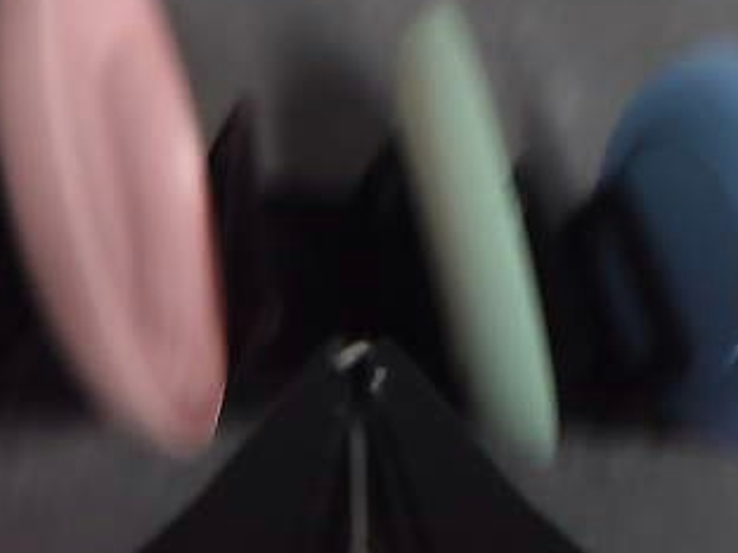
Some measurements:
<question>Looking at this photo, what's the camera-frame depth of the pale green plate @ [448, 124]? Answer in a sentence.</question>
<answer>The depth is 386 mm.</answer>
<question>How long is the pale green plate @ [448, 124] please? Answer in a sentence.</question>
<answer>It measures roughly 172 mm.</answer>
